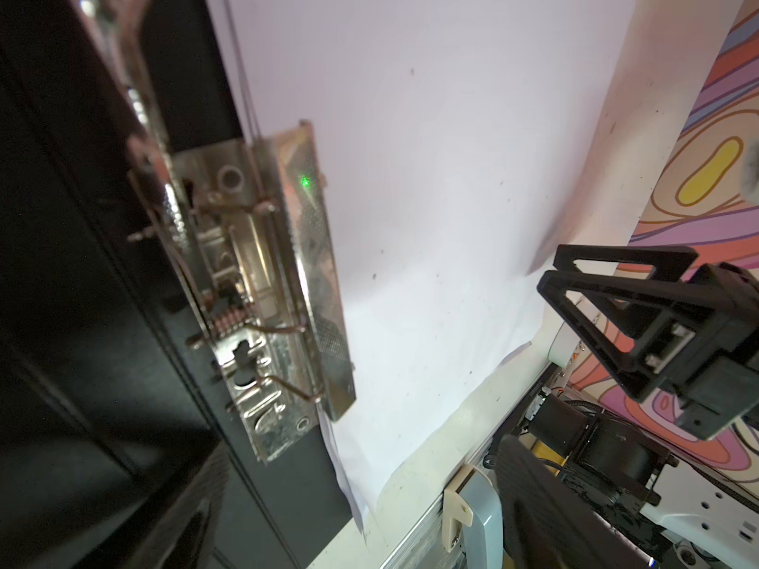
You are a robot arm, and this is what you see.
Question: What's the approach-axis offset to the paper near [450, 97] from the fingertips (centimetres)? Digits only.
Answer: 4.7

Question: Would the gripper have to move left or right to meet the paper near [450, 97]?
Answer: right

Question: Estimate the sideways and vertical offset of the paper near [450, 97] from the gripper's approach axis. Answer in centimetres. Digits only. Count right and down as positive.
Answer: [3.0, -9.1]

